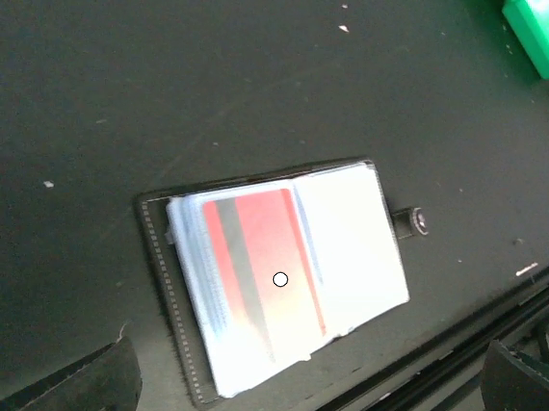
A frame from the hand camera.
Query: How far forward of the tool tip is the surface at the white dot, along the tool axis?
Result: 9.4cm
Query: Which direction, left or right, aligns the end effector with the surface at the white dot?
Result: Left
